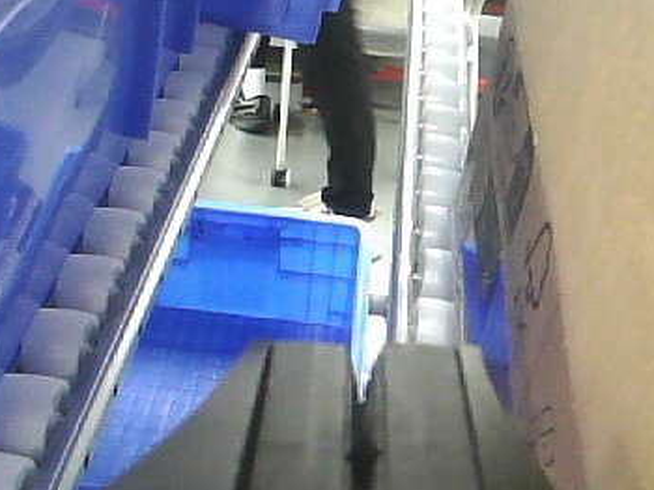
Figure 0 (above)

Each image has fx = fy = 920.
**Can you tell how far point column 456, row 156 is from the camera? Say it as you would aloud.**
Fifty-six centimetres

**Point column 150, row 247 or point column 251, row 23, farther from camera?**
Point column 251, row 23

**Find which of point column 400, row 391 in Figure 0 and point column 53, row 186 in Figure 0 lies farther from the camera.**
Point column 53, row 186 in Figure 0

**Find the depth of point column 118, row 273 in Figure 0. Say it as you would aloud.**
Forty centimetres

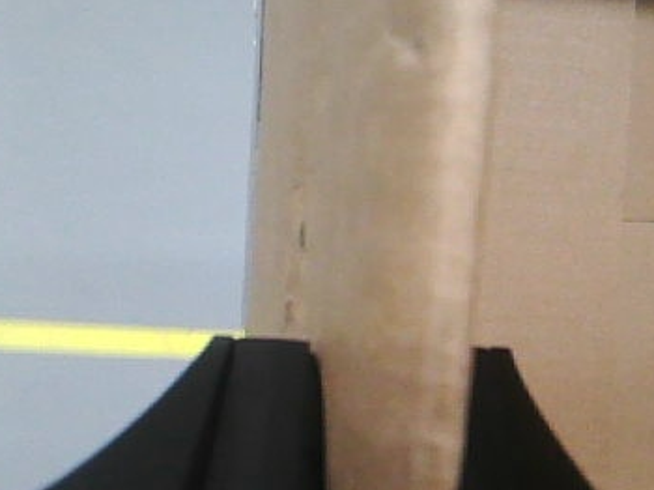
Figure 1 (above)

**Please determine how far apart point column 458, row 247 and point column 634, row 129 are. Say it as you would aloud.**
Twenty-eight centimetres

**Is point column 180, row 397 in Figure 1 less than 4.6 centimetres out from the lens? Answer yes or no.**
No

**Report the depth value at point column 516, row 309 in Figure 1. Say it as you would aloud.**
Thirty-four centimetres

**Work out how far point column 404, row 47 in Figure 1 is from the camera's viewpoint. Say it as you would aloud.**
Nine centimetres

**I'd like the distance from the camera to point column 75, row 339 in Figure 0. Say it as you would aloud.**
Thirty-six centimetres

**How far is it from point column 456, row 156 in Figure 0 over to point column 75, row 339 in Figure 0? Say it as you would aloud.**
Twenty-eight centimetres

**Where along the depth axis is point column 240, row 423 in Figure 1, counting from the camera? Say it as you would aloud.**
Ten centimetres

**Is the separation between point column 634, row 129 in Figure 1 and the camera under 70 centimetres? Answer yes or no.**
Yes

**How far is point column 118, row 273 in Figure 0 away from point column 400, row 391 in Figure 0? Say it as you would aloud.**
Thirty-two centimetres

